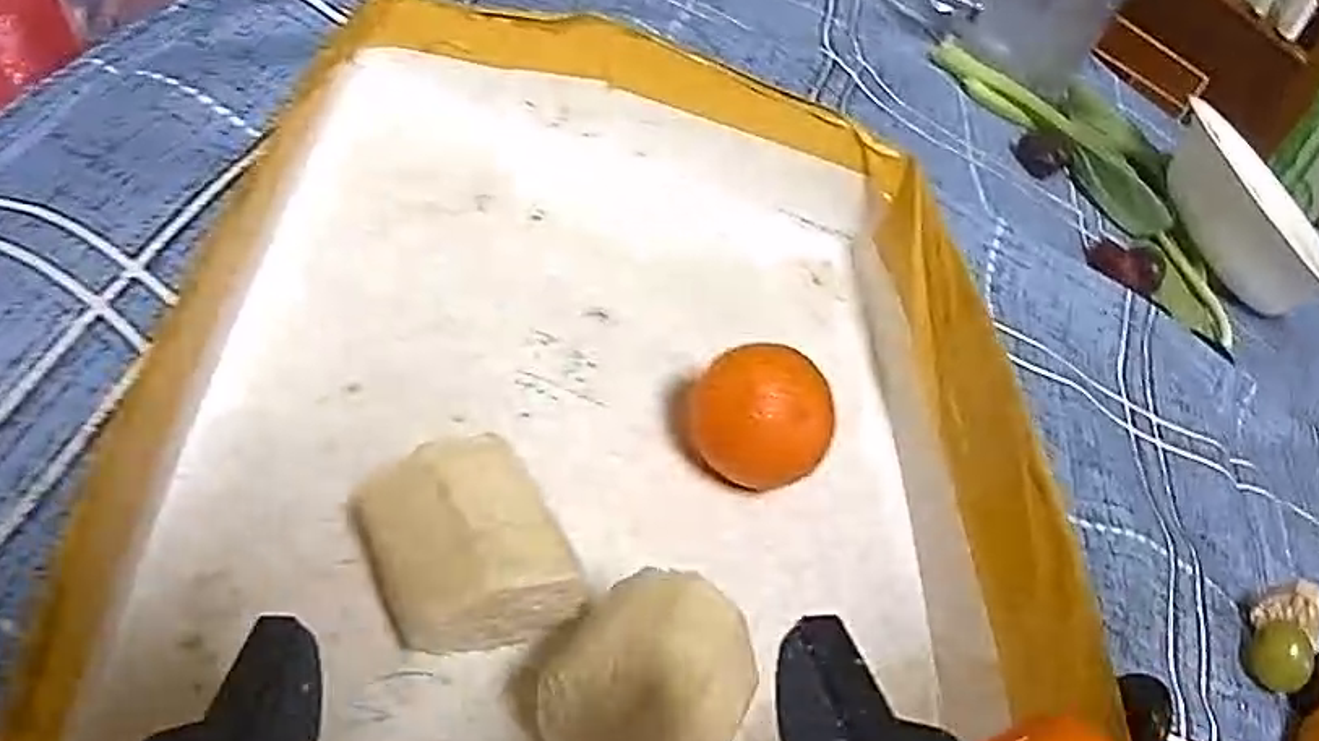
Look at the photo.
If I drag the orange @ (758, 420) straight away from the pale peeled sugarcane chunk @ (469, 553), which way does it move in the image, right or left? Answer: right
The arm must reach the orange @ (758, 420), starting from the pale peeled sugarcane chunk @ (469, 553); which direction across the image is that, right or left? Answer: right
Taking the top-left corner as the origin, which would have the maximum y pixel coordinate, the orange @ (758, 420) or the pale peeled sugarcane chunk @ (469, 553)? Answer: the pale peeled sugarcane chunk
